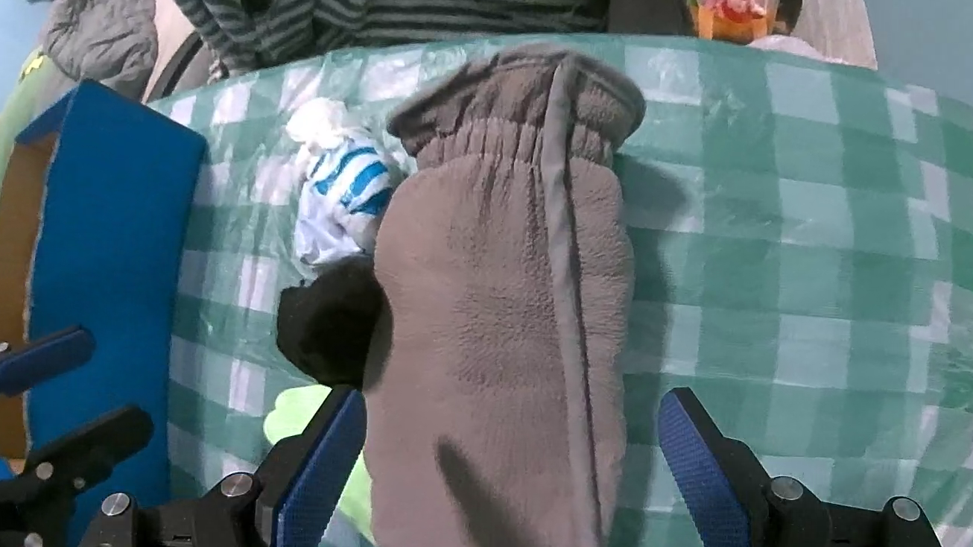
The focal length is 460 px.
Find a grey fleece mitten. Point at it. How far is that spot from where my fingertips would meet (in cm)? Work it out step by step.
Where the fingertips would meet: at (514, 403), depth: about 12.9 cm
Grey fleece mitten: at (494, 450), depth: about 13.7 cm
Ahead = object depth - fingertip depth = 13.7 - 12.9 = 0.8 cm
Right of the fingertips: about -0.6 cm
Down from the fingertips: about 1.8 cm
Straight-line distance = sqrt(ahead^2 + right^2 + down^2) = sqrt(0.8^2 + (-0.6)^2 + 1.8^2) = 2.1 cm
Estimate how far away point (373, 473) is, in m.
0.160
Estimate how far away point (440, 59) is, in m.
0.218
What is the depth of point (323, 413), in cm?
9.7
